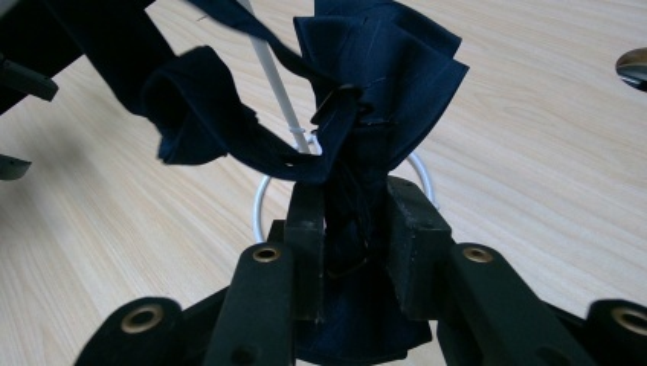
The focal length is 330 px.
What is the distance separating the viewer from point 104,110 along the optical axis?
371mm

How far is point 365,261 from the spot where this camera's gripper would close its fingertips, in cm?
2.6

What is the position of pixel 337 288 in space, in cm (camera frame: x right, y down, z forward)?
(0.4, 2.9, 9.0)

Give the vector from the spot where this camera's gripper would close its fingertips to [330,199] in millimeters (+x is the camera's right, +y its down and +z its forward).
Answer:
(-7, -2, -17)

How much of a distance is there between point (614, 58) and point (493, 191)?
0.503ft

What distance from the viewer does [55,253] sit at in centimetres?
28.7

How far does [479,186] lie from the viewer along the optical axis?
23.2cm

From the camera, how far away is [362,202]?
0.09 m

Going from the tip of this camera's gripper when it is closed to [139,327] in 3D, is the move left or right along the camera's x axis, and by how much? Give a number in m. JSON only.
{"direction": "left", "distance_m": 0.040}

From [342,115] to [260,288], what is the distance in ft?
0.17

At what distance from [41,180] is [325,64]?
37.8cm

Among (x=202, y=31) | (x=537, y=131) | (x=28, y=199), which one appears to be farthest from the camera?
(x=202, y=31)

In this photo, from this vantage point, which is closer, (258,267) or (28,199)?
(258,267)

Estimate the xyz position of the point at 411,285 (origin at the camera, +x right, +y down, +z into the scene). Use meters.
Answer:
(0.020, 0.024, 0.076)

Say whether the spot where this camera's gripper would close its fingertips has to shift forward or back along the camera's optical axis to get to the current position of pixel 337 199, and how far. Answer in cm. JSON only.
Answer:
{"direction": "back", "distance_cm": 1.8}

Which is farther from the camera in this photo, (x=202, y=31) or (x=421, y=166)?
(x=202, y=31)

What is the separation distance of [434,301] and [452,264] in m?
0.01

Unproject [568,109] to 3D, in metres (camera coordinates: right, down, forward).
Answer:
(0.183, -0.055, 0.246)

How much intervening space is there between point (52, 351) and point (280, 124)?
24.7cm

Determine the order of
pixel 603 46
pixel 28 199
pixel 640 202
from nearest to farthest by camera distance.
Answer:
1. pixel 640 202
2. pixel 603 46
3. pixel 28 199

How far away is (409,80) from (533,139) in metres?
0.20

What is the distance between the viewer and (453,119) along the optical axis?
0.26 metres

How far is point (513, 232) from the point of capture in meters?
0.21

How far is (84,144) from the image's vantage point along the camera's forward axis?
0.35 metres

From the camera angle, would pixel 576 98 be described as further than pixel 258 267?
Yes

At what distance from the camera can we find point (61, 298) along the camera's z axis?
263 mm

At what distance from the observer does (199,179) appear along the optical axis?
0.29 metres
